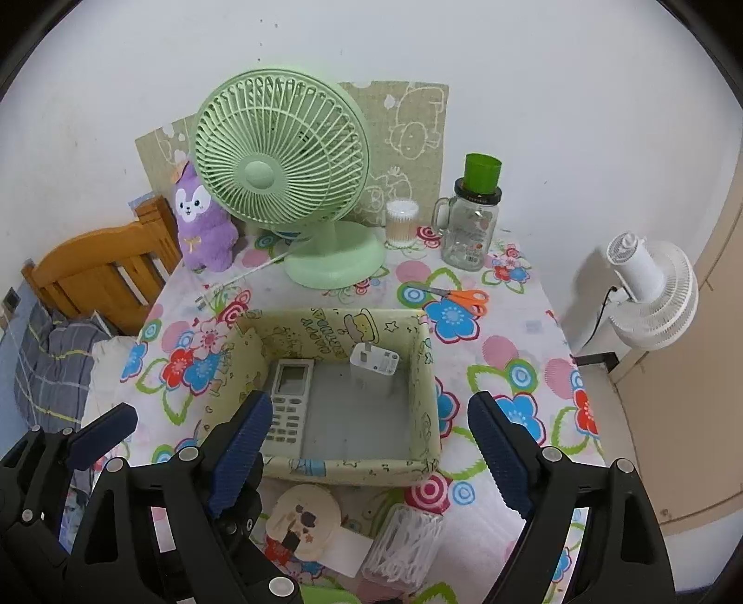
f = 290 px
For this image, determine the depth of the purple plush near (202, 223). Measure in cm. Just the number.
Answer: 41.9
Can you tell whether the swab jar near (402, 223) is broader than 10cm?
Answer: No.
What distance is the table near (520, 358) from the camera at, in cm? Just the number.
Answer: 34.6
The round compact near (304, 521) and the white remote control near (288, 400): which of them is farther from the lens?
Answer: white remote control
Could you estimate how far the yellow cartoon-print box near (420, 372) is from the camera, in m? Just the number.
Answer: 0.245
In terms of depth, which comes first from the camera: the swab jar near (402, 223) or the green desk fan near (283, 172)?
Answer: green desk fan
